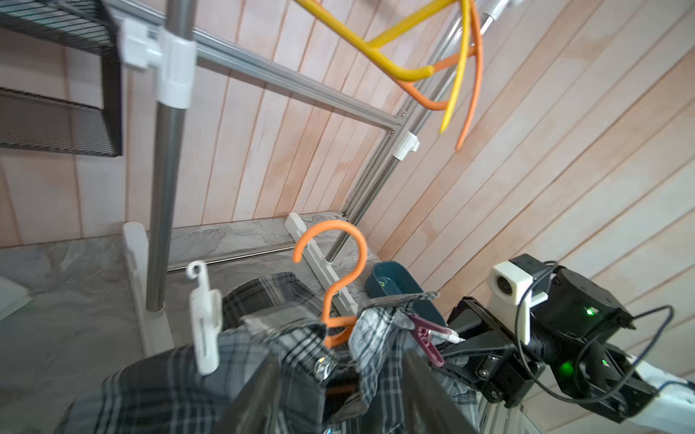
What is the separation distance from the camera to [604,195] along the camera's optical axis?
543mm

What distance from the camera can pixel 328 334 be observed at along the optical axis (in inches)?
8.27

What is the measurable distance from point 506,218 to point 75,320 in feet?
3.001

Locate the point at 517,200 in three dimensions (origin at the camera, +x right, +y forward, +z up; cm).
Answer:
(46.9, 64.8, 5.3)

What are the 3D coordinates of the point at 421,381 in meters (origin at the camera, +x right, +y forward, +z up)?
(0.025, 0.074, -0.045)

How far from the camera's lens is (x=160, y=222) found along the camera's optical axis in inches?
10.87

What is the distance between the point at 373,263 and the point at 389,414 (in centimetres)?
59.4

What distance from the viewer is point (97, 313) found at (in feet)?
1.240

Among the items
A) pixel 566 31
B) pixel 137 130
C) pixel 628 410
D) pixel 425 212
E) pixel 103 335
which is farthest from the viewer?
pixel 425 212

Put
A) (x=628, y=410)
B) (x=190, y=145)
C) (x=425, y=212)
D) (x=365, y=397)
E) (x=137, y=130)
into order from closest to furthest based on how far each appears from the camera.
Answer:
(x=365, y=397)
(x=628, y=410)
(x=137, y=130)
(x=190, y=145)
(x=425, y=212)

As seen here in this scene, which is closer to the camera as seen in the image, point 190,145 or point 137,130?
point 137,130

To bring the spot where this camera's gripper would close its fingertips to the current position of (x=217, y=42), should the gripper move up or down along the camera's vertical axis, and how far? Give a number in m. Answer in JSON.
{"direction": "up", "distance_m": 0.307}

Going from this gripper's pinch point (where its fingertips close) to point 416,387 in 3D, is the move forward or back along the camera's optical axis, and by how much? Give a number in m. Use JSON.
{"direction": "back", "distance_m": 0.018}

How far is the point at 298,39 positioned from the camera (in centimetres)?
47.0

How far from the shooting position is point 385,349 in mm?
213

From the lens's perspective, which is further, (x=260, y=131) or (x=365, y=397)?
(x=260, y=131)

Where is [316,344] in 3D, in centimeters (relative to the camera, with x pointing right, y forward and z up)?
(-1.8, 18.2, -8.6)

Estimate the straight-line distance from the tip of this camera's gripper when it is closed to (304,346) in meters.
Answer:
0.095

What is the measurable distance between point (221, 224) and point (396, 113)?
60.9 centimetres

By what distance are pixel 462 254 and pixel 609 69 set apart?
50.1cm

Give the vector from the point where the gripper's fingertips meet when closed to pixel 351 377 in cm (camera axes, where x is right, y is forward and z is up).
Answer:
(0.8, 9.7, -6.4)

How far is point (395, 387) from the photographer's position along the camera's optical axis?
22.3cm

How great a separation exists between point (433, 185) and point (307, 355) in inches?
28.05

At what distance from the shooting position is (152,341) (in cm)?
35.5

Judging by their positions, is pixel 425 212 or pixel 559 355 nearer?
pixel 559 355

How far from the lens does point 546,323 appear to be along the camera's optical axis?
282mm

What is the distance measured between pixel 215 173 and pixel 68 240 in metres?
0.271
